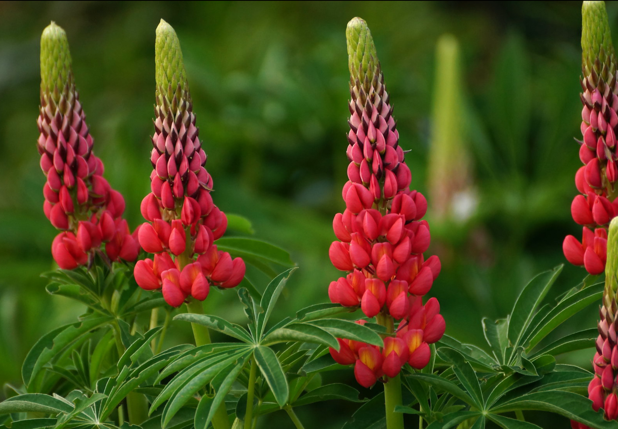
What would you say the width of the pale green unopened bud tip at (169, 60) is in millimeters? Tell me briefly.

roughly 19 mm

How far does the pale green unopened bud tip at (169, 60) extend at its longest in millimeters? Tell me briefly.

close to 52 mm

